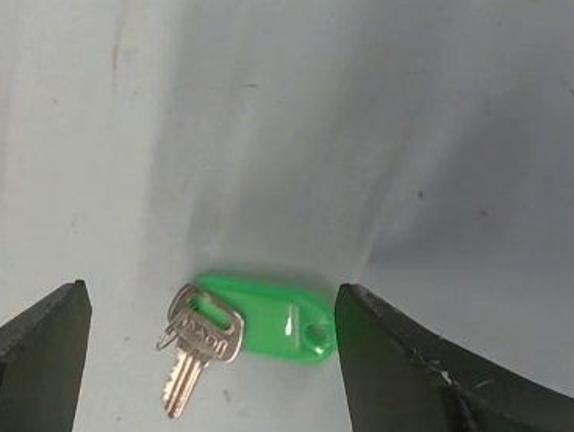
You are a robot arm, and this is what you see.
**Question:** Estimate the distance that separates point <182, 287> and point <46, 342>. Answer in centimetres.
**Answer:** 8.4 cm

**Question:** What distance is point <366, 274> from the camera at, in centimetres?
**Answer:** 16.5 cm

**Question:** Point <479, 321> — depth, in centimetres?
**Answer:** 15.6 cm

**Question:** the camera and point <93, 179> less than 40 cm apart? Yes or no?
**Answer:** yes

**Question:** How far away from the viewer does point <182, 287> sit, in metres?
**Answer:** 0.190 m

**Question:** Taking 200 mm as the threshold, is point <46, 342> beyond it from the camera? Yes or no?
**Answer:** no

